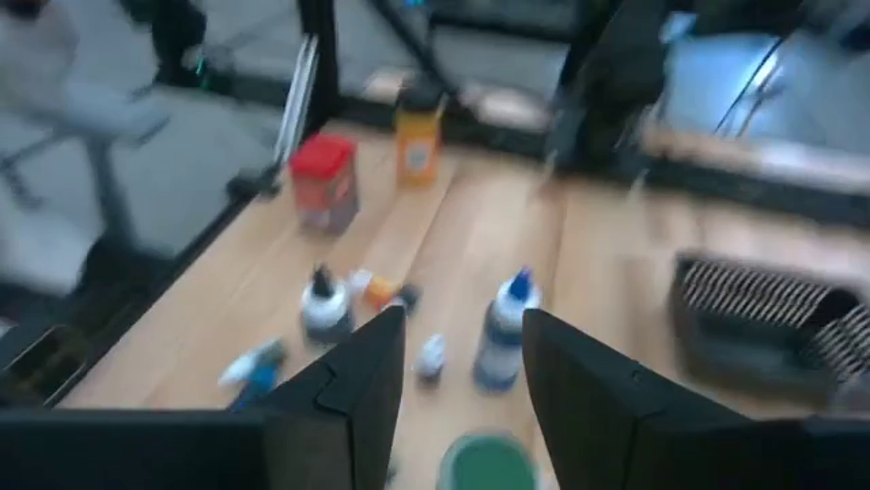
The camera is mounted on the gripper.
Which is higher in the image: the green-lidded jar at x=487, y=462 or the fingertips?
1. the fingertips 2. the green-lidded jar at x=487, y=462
1
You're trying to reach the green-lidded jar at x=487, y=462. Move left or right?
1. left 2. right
2
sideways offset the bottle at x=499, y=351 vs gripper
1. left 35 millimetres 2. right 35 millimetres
2
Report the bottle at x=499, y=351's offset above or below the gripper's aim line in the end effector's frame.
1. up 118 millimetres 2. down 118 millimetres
2
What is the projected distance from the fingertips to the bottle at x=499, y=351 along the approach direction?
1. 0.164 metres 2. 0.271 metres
1
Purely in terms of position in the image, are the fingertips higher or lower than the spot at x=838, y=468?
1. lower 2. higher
2
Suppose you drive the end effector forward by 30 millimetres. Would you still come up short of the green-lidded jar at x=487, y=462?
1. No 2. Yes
2
